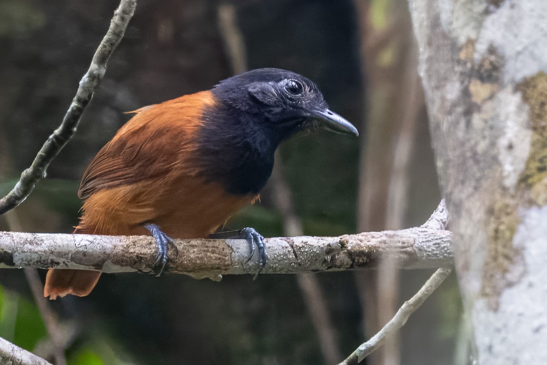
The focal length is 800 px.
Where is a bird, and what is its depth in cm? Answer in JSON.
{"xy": [192, 164], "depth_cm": 29.7}
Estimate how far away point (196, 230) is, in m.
0.319
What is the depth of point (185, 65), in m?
0.370
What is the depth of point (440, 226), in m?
0.302
